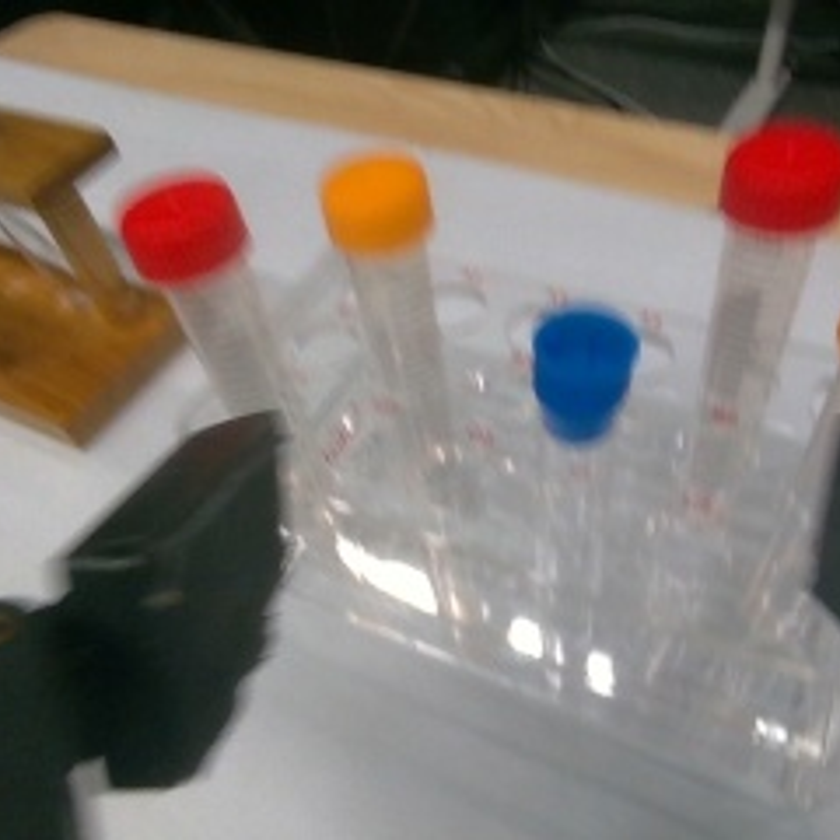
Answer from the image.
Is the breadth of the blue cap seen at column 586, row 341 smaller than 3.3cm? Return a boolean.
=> True
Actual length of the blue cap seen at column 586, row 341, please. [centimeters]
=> around 2.2cm
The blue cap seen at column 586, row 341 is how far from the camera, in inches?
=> Maybe 4.6in.
